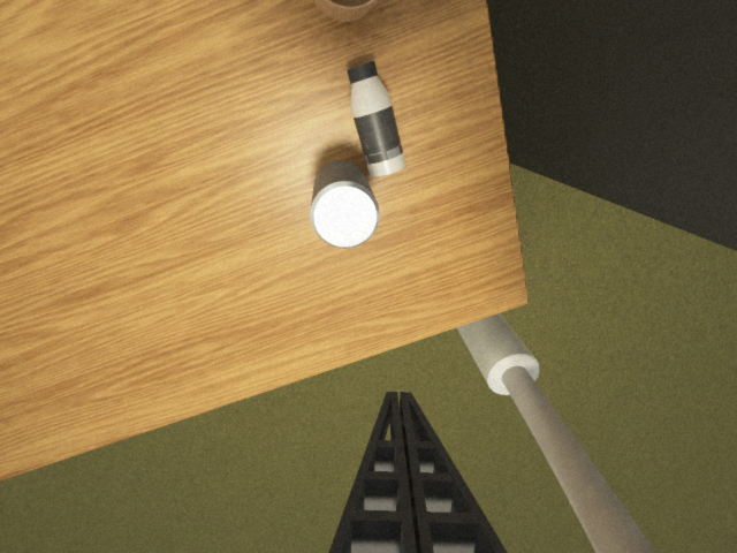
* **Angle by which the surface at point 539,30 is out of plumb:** 0°
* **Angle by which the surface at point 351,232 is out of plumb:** 90°
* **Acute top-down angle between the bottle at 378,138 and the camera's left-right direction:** 74°
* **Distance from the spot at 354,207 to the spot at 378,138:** 0.099 m
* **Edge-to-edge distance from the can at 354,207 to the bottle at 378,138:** 0.005 m
